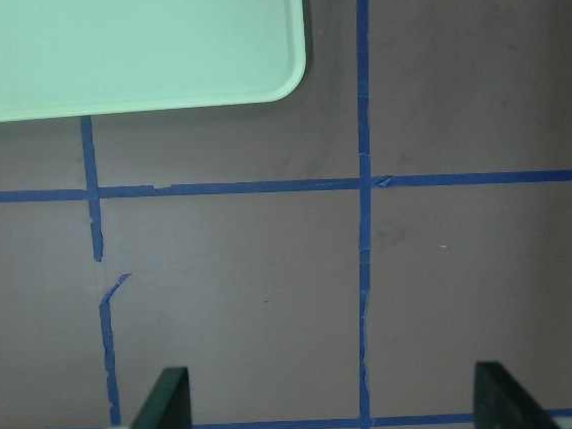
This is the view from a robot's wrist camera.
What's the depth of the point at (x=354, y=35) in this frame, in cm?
Close to 39.7 cm.
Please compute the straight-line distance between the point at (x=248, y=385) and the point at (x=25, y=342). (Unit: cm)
Roughly 21.6 cm in a straight line.
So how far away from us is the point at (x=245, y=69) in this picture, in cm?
40.0 cm, roughly.
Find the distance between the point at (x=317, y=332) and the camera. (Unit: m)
Depth: 0.449 m.
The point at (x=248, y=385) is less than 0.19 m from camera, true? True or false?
false
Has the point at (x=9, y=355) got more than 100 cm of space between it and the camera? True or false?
false
